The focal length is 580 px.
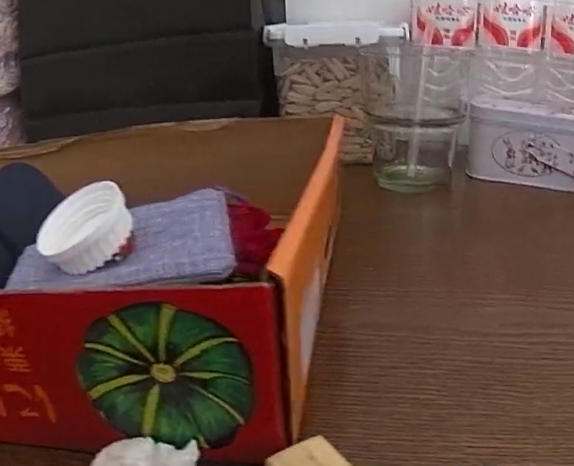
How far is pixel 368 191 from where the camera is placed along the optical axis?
1.466 feet

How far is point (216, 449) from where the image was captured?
18.4cm

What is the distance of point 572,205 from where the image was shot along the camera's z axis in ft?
1.341

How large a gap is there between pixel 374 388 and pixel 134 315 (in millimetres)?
106

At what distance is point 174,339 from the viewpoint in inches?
6.52

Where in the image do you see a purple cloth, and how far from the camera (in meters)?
[181, 245], 0.238 meters

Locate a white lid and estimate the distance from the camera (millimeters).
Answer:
[87,229], 231 millimeters

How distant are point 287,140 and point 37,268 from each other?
18.7 cm

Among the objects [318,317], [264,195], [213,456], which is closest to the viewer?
[213,456]

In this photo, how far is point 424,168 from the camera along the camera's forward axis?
43.6 cm

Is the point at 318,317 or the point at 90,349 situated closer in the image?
the point at 90,349

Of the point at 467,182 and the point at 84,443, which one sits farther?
the point at 467,182

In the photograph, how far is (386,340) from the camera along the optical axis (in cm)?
25.4

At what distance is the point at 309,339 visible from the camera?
0.217 meters

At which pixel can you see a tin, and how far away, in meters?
(532, 143), 0.437 meters

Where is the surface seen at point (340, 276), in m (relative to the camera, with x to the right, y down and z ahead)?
(0.029, 0.024, 0.316)

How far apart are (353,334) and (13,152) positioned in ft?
0.979

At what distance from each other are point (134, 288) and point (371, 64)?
35.5cm

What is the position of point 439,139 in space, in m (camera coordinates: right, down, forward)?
(0.113, -0.073, 0.428)

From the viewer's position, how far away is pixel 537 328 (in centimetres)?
25.4

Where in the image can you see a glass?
(411, 143)
